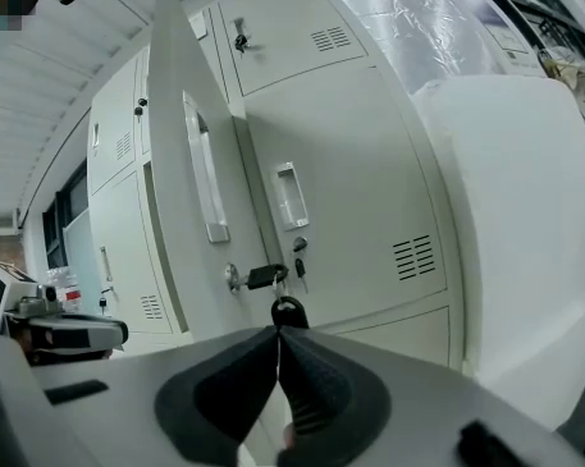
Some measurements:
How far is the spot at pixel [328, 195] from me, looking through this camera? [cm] About 30.5 centimetres
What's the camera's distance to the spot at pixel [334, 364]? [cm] About 6.5 centimetres
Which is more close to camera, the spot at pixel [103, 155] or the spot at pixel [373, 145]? The spot at pixel [373, 145]
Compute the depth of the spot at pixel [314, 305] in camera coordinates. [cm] About 31.6 centimetres
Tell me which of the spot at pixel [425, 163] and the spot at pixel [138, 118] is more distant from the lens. The spot at pixel [138, 118]
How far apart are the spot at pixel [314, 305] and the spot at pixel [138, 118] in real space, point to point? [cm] About 63.5 centimetres
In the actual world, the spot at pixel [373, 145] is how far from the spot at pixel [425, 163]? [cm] About 9.2 centimetres
